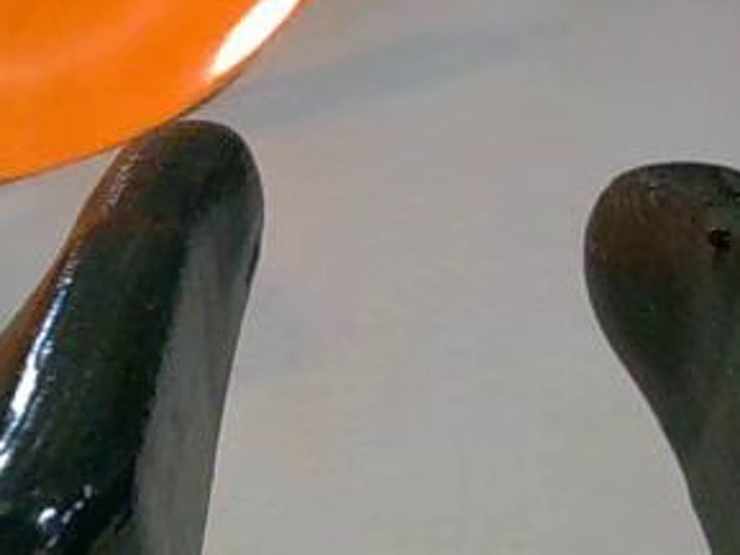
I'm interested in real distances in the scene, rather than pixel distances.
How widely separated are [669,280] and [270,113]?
207 millimetres

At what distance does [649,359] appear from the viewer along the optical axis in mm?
100

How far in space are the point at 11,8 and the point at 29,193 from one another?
0.048 metres

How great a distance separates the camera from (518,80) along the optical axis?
1.107 feet

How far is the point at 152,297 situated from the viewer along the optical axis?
7.1 centimetres

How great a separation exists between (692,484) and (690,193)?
0.026 metres

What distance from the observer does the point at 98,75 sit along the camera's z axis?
260 millimetres

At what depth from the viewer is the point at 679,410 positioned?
0.094 metres

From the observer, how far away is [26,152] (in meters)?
0.242

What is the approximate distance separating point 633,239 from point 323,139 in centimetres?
18.6

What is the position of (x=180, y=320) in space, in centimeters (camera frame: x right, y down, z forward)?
(-1.3, 0.3, 7.3)

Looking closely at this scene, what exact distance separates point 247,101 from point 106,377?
23.2 centimetres

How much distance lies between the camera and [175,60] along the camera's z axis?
27.4 cm

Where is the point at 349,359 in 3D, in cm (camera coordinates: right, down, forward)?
(-0.4, 1.5, 20.1)

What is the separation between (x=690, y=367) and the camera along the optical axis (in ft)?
0.295

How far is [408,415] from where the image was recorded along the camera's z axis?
7.47 inches

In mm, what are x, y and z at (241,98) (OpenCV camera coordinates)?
(-36, -51, 291)

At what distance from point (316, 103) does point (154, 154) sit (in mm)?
209
